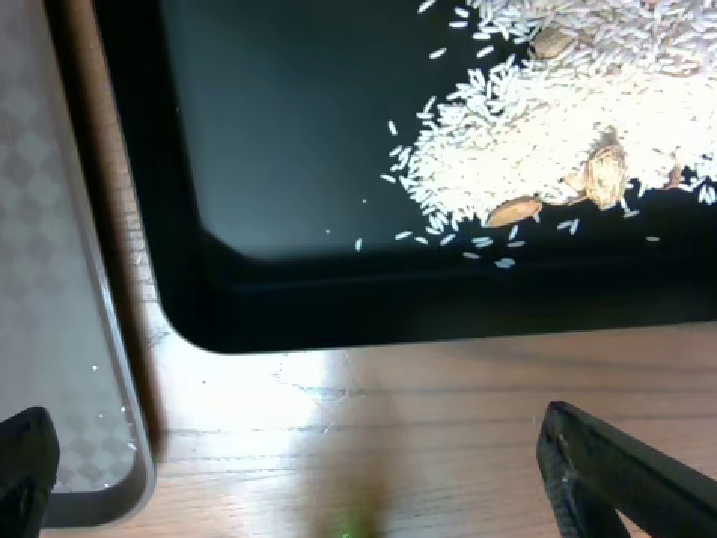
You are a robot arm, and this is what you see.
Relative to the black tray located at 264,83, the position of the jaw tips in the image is lower.
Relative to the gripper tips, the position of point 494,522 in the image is lower.
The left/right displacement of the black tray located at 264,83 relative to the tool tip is 1.0 cm to the left.
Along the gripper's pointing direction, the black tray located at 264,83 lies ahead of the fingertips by 12.9 cm.
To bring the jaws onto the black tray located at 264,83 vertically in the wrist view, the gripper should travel 5.8 cm up.
